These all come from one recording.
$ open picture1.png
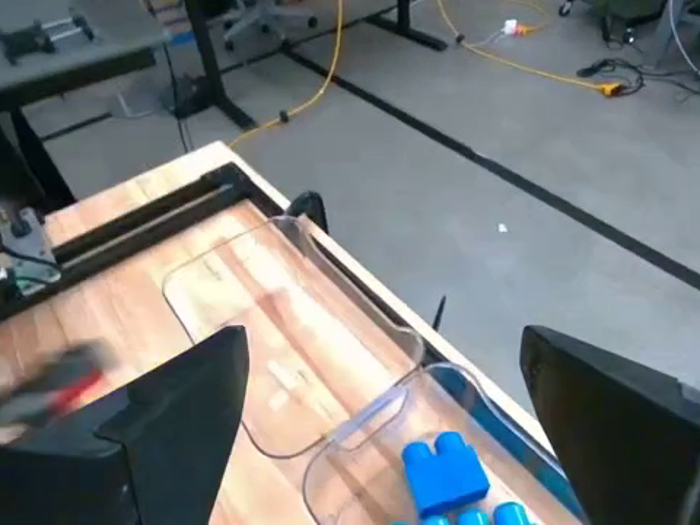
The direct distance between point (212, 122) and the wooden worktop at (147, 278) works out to 2.23 meters.
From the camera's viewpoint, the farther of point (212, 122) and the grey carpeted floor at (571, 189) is point (212, 122).
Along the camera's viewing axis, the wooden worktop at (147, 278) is 0.64 meters out.
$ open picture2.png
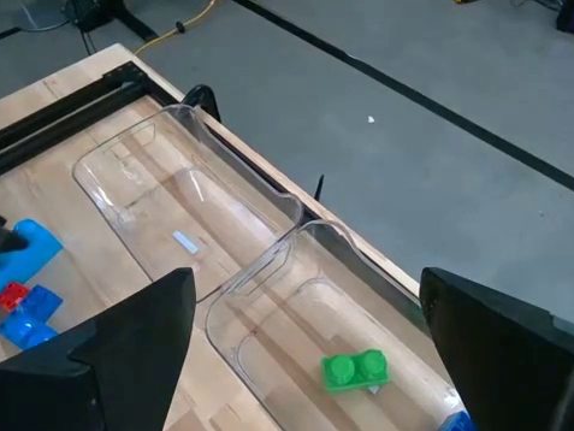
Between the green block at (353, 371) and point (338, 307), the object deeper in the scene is point (338, 307).
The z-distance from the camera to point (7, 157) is 0.59 meters.
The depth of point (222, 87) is 2.09 meters.
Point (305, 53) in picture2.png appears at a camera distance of 2.26 meters.
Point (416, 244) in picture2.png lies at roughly 1.53 meters from the camera.
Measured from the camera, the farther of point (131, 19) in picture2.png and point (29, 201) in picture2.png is point (131, 19) in picture2.png.
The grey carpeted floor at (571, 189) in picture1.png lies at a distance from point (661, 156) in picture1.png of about 0.54 meters.
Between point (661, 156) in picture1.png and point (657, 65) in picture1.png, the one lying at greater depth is point (657, 65) in picture1.png.
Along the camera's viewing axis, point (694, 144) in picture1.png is 2.30 meters out.
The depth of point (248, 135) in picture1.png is 2.53 meters.
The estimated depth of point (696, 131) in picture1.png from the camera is 2.37 meters.
